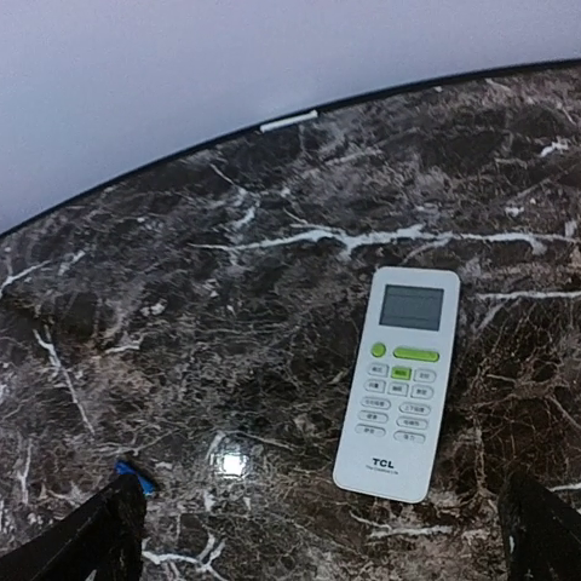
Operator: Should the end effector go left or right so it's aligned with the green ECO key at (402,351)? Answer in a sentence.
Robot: The lateral correction needed for the green ECO key at (402,351) is to the right.
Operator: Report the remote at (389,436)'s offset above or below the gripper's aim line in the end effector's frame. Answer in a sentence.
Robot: For the arm to point straight at the remote at (389,436), its up/down shift in the end effector's frame is 3.2 in down.
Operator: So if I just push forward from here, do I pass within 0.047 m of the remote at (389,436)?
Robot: No
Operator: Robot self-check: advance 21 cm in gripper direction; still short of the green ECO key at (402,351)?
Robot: No
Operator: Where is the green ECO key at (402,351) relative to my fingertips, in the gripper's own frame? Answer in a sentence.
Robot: The fingertips will meet the green ECO key at (402,351) after a gripper-frame move of 1.9 in to the right, 1.8 in down and 5.4 in forward.
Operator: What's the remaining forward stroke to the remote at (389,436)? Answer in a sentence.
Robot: Counting only the direction the gripper points, the remote at (389,436) is ahead of the jaw tips by 4.1 in.
